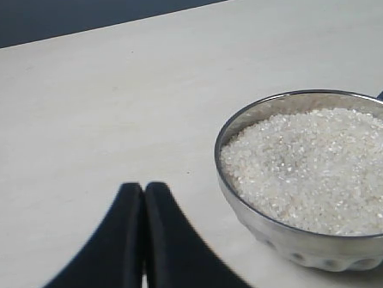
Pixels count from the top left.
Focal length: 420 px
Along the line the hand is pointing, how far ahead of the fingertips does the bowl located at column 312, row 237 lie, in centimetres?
8.5
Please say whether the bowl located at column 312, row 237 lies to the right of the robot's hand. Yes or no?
Yes
